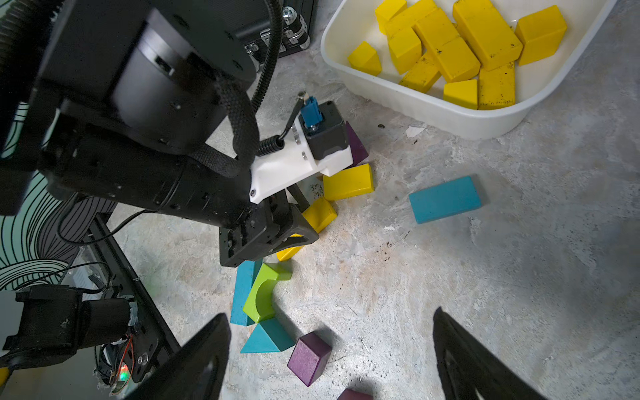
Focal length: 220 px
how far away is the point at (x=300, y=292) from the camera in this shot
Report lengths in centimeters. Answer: 27.6 centimeters
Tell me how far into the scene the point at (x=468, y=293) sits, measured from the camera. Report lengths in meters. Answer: 0.209 meters
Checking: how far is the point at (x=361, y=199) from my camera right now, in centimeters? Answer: 27.5 centimeters
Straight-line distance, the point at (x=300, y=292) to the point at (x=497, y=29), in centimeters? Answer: 34.2 centimeters
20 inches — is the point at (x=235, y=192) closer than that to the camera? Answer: Yes
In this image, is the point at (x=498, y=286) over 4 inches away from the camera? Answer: Yes
